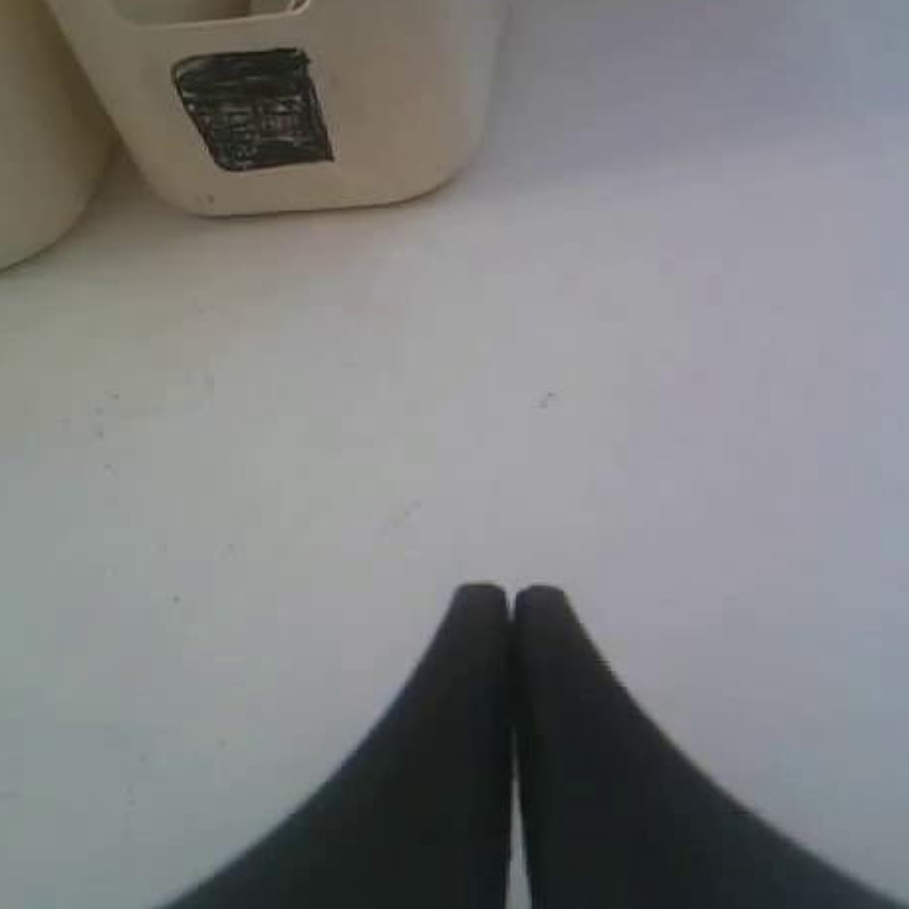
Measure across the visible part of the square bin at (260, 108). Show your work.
Actual span ≈ 16.5 cm
Opposite edges: (94, 85), (489, 85)
Span in pixels = 489 - 94 = 395 px
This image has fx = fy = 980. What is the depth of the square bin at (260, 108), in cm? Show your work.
Distance = focal length · actual span / span in pixels = 980 · 16.5 / 395 = 40.9 cm
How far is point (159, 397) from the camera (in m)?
0.37
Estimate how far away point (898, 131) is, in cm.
40.8
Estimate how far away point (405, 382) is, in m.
0.35
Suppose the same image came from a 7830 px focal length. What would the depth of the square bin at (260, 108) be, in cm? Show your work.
Distance = focal length · actual span / span in pixels = 7830 · 16.5 / 395 = 327.1 cm
